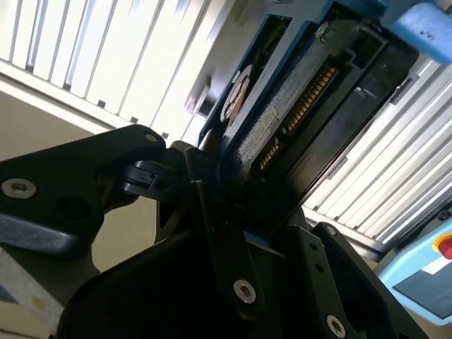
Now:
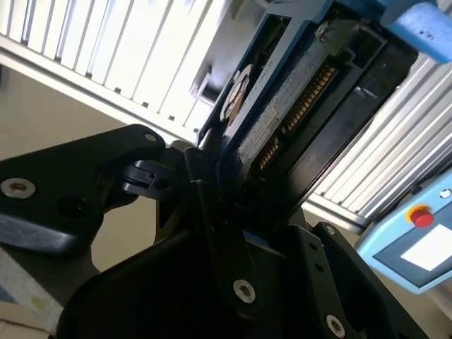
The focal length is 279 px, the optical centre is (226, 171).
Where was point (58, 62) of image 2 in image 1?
[31, 72]
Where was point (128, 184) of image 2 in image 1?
on the gripper
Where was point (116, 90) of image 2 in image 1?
[99, 103]
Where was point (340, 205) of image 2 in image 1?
[355, 230]
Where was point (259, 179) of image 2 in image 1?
moved
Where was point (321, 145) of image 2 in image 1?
moved
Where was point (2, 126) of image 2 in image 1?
out of view
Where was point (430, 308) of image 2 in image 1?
hidden
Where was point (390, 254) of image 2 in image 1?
[412, 285]
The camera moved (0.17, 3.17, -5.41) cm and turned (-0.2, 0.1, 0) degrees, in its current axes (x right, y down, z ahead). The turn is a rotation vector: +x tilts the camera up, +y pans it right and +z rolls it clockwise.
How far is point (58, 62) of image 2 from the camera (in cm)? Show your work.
Same point in image 1: (31, 72)
Lens distortion: small
Corrected for the turn = (31, 72) rotated by (0.2, -0.1, 0) degrees = (30, 71)
Shift in x = 30 − 58 = -28 px
Pixels from centre = 30 − 226 = -196 px
Depth = (focal length × move right − pixels from centre × move ahead) ÷ shift = (279 × 0.17 − (-196) × (-5.41)) ÷ (-28) = (47.43 − 1060.36) ÷ (-28) = -1012.93 ÷ (-28) = 36.2 cm
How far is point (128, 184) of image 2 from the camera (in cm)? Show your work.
Same point in image 1: it moves with the camera, so can't triangulate
Depth ≈ 9.9 cm
